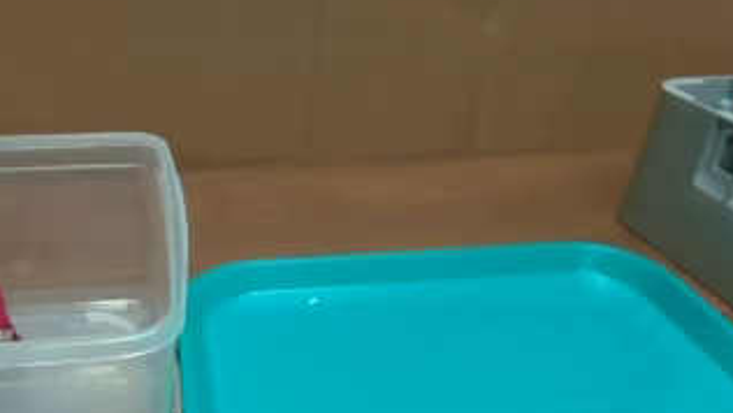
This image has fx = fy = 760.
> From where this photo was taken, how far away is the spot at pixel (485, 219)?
Estimated at 22.7 in.
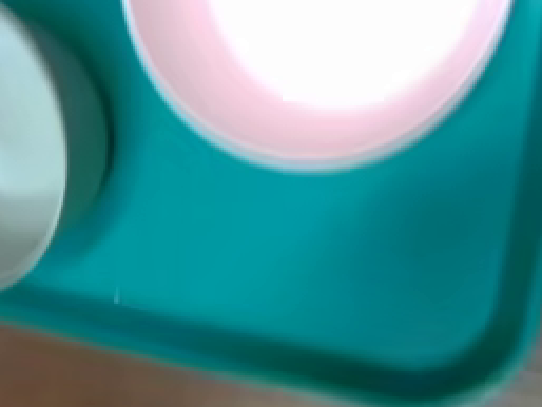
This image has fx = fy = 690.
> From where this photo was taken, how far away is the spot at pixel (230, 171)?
Estimated at 10.8 in.
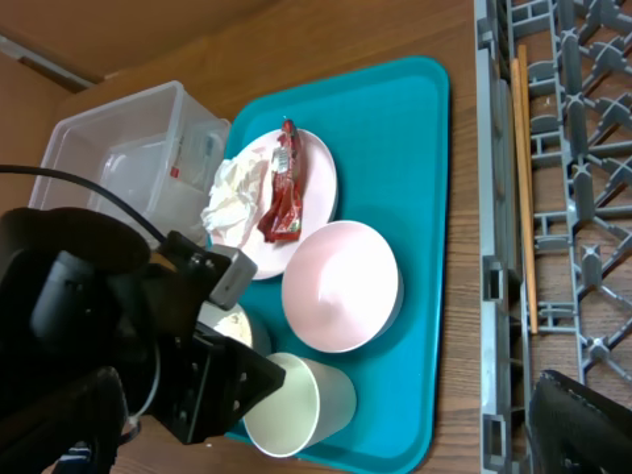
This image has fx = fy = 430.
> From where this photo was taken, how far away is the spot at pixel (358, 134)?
Estimated at 19.0 in.
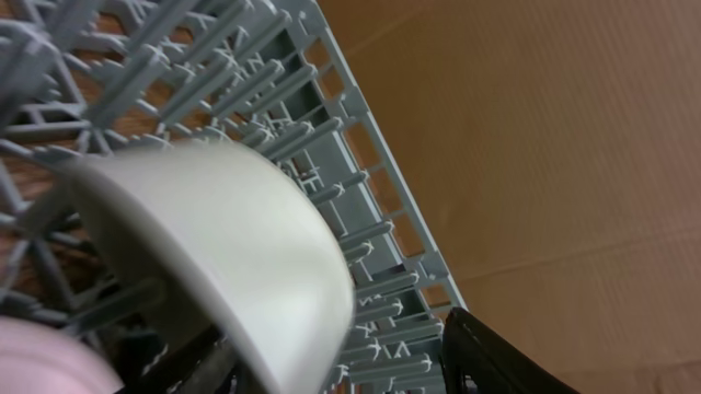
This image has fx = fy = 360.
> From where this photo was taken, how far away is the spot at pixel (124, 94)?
Estimated at 7.6 in.
